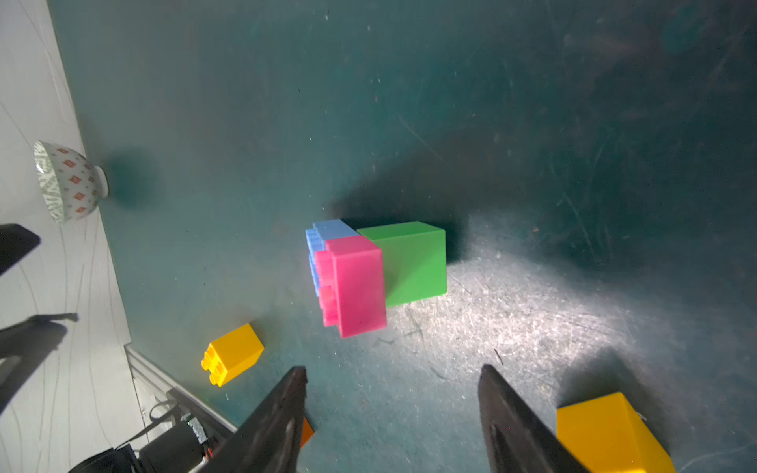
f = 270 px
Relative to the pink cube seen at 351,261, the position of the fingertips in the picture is lower.
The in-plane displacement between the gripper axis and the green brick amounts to 0.012 m right and 0.026 m up.
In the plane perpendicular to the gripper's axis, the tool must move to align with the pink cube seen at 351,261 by 0.014 m left and 0.030 m up.
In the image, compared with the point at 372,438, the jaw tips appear higher.
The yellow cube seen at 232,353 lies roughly 0.234 m from the fingertips.
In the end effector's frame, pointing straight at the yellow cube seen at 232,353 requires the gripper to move down.
